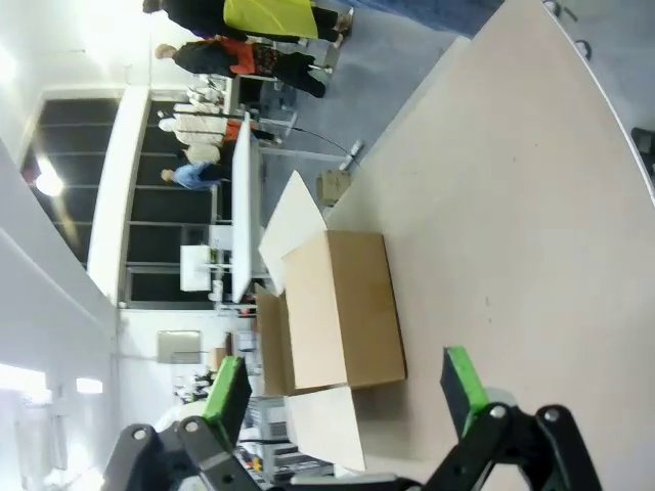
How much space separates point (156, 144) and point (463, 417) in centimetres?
672.7

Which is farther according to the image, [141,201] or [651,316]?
[141,201]

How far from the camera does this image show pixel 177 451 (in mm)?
87

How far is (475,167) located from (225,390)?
15.65 inches

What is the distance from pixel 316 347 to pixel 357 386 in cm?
9.1

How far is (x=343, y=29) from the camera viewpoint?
3.045m

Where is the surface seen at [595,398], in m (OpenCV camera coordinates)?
(0.235, 0.130, 0.256)

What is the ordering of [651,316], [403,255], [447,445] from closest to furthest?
[651,316], [447,445], [403,255]

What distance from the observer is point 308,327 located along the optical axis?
0.578 m

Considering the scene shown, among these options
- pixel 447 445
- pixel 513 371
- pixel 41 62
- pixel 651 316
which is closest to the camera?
pixel 651 316

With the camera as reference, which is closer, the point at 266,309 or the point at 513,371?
the point at 513,371

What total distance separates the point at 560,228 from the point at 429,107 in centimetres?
27.7

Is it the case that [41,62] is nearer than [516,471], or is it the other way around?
[516,471]

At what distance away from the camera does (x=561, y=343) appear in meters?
0.300

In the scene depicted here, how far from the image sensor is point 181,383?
5.054 metres

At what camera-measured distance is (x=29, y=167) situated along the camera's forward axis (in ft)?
14.035

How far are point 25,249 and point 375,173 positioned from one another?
321.0 centimetres

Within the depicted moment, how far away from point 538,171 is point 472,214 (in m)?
0.108

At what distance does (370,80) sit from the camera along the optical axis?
2660 millimetres

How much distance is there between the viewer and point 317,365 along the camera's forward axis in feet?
1.796

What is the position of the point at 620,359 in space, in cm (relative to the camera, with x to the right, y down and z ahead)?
(24.4, 9.0, 23.9)

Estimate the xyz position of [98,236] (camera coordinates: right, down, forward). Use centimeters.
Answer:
(-355.3, -24.9, 488.1)

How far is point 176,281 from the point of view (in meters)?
5.548
